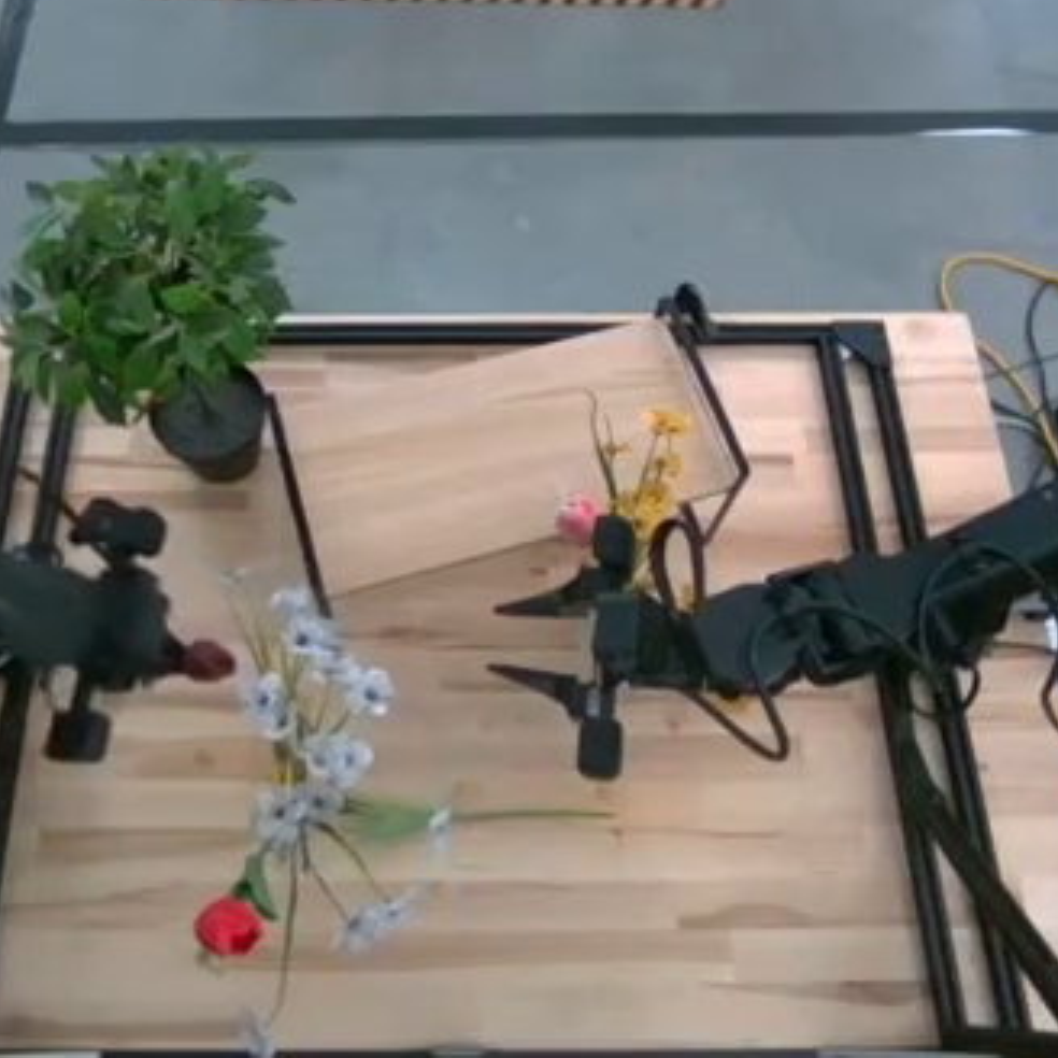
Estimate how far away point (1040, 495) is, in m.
0.673
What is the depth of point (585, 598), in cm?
75.7
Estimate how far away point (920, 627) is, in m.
0.913
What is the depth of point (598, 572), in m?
0.757
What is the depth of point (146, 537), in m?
0.749
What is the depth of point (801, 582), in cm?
71.6
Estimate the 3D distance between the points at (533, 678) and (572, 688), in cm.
3.6
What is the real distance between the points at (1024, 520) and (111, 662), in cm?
62.2
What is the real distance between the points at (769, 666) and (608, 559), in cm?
15.3
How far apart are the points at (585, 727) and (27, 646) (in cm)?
36.7
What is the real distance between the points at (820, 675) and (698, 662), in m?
0.080
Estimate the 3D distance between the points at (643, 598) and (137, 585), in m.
0.337
